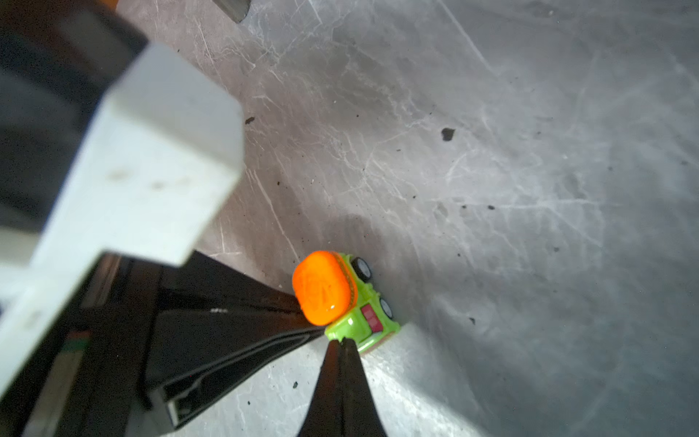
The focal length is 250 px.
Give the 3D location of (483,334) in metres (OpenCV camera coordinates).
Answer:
(0.063, 0.051, 0.108)

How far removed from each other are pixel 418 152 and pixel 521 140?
0.046 m

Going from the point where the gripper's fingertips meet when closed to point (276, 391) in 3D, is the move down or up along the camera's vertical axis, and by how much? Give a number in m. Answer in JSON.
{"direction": "down", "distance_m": 0.057}

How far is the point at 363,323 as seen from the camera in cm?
10.8

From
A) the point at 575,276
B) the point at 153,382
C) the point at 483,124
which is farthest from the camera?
the point at 483,124

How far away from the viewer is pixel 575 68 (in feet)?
0.346

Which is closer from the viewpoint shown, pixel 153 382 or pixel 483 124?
pixel 153 382

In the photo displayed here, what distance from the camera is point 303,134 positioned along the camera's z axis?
0.175m

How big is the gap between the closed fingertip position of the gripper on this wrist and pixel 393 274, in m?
0.050

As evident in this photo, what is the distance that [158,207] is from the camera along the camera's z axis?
0.132 ft

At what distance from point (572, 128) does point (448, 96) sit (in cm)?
5.4

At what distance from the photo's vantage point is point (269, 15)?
0.704 ft

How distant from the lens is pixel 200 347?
8.4 centimetres

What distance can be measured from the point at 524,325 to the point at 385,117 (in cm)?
11.8

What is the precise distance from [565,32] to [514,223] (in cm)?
8.3

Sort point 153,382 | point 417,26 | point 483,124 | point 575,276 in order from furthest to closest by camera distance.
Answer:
point 417,26
point 483,124
point 575,276
point 153,382

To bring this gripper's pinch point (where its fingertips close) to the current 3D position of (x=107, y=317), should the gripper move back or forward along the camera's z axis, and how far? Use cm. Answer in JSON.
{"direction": "back", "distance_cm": 1.7}

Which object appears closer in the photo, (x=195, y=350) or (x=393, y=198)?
(x=195, y=350)

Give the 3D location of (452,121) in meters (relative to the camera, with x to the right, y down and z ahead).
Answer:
(0.058, -0.044, 0.127)

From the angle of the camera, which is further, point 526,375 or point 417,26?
point 417,26

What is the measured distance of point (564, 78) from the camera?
0.352 feet

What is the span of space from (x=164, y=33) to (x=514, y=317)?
45.4 cm

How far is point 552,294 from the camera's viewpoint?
99 mm

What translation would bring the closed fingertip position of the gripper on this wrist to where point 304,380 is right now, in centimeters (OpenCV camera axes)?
(-2.1, 4.5, 5.3)

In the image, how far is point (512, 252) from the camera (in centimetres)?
10.7

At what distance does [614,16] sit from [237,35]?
0.866 feet

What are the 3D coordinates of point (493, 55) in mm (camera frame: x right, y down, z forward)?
(76, -73, 122)
